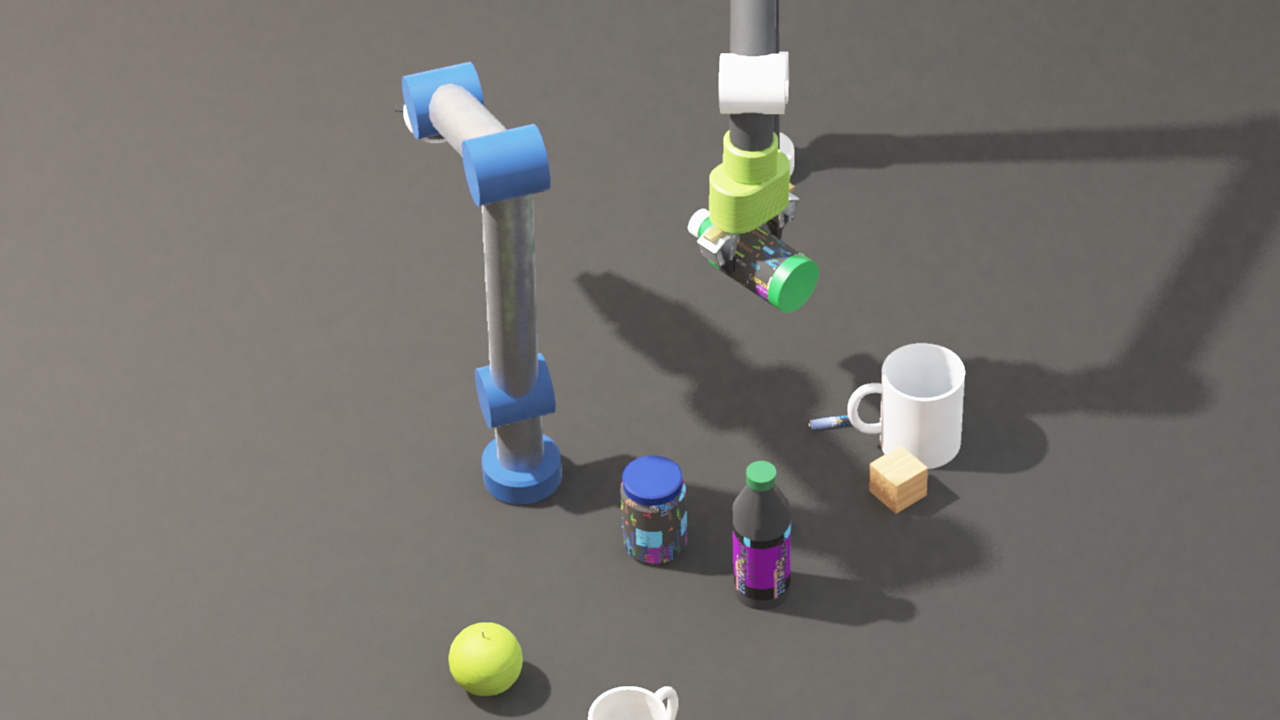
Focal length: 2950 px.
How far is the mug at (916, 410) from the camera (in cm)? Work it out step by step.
True size ~ 12.9 cm
Endpoints: (882, 449), (961, 362)
Apparent size = sqrt((961 - 882)**2 + (449 - 362)**2) = 118 px
Depth = focal length * true size / apparent size = 2950 * 12.9 / 118 = 322.5 cm
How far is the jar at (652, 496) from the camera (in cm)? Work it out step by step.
True size ~ 11.5 cm
Endpoints: (651, 456), (655, 562)
Apparent size = sqrt((655 - 651)**2 + (562 - 456)**2) = 106 px
Depth = focal length * true size / apparent size = 2950 * 11.5 / 106 = 320.0 cm
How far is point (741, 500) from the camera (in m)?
3.000
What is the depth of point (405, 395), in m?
3.330
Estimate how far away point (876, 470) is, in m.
3.162
